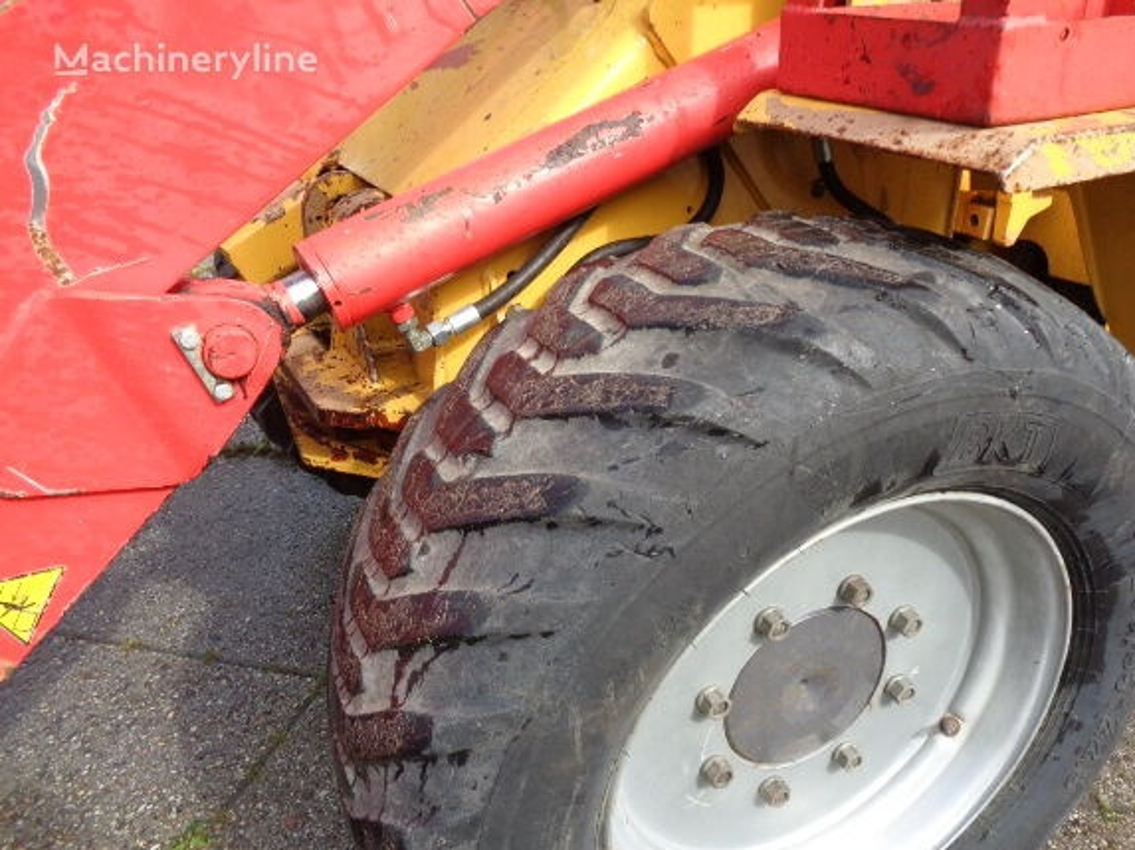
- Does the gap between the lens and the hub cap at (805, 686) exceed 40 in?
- Yes.
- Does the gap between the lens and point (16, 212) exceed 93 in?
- No.
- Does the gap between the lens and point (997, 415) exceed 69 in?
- No.
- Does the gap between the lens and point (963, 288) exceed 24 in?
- Yes.
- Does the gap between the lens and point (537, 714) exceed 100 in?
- No.
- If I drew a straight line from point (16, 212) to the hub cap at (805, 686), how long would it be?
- About 92.0 cm.
